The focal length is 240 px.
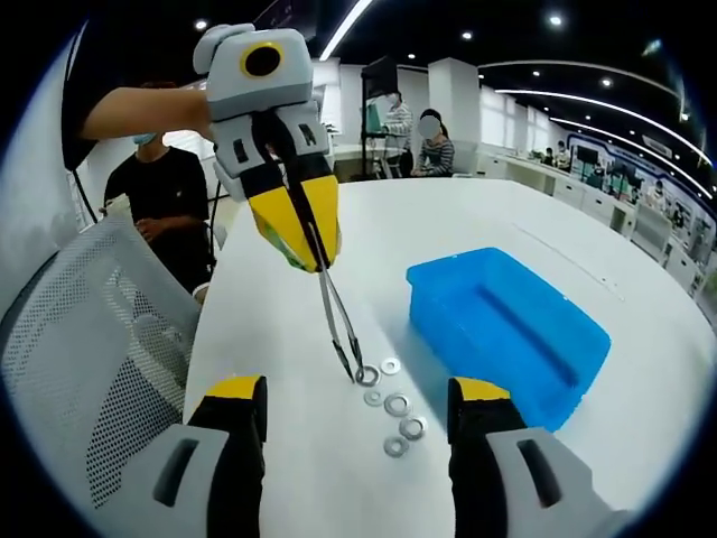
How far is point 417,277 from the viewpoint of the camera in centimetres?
18.6

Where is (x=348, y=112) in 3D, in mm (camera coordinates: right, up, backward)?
(-206, 2917, -3581)

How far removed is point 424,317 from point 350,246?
0.622 ft

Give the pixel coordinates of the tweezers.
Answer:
(327, 304)

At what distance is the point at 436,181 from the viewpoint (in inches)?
30.06

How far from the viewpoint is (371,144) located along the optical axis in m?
1.931

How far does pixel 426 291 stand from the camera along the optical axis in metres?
0.173

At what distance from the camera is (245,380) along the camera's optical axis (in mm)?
86

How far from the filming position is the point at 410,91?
11.507 feet

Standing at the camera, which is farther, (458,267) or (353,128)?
(353,128)

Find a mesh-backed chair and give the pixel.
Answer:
(91, 348)

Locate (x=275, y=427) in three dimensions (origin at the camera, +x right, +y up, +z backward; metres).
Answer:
(-0.058, -0.105, -0.129)

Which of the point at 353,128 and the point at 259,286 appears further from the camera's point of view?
the point at 353,128

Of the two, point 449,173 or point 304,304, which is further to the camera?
point 449,173

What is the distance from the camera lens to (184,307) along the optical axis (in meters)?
0.212

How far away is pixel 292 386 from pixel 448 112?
172.86 inches

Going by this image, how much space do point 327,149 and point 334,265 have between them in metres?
0.185

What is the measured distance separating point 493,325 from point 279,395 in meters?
0.199

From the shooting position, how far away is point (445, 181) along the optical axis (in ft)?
2.531
